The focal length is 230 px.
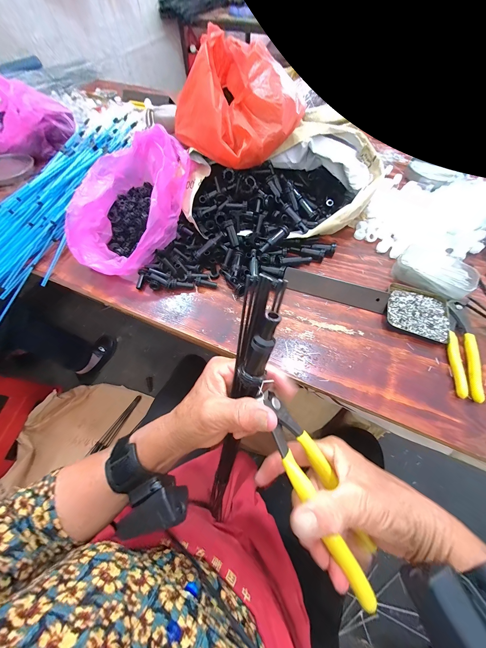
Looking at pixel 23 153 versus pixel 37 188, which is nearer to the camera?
pixel 37 188

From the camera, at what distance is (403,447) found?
91.1cm

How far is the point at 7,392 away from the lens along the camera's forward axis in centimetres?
80.4

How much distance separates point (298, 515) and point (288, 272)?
340 millimetres

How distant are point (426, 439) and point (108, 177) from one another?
69.6 centimetres

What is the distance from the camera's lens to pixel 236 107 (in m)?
0.371

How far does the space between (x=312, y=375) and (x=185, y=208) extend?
37.8 centimetres

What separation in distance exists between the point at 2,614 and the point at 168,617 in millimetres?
113

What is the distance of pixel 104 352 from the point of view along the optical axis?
108.9cm

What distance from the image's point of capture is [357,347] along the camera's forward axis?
36.1 cm

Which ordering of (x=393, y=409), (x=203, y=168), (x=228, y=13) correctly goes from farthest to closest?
1. (x=228, y=13)
2. (x=203, y=168)
3. (x=393, y=409)

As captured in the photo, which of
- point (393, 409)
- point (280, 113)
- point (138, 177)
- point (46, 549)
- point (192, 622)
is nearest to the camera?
point (192, 622)

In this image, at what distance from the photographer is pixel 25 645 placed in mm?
133

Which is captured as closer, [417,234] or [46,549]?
[46,549]

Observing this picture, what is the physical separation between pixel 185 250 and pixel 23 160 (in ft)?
2.071

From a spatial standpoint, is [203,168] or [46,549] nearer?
[46,549]

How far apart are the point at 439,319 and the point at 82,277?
63.3 cm

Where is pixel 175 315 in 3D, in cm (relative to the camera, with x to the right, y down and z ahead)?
(-11.7, -1.5, 39.6)

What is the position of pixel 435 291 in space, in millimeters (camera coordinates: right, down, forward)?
(332, -56, 394)

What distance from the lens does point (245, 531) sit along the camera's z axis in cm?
36.6

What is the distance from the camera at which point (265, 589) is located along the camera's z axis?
0.300 meters

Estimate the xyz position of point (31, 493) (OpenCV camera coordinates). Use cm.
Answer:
(-21.0, 16.8, 22.7)

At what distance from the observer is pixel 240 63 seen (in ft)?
1.160
